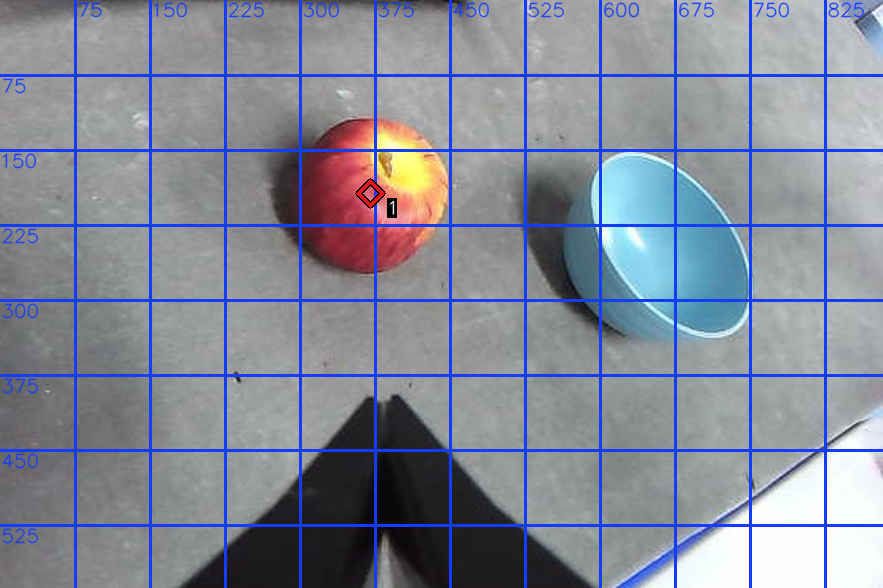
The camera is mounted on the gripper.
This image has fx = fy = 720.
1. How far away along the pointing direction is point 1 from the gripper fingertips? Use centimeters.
20.9 cm
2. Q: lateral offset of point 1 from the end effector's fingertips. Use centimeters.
left by 0.7 cm
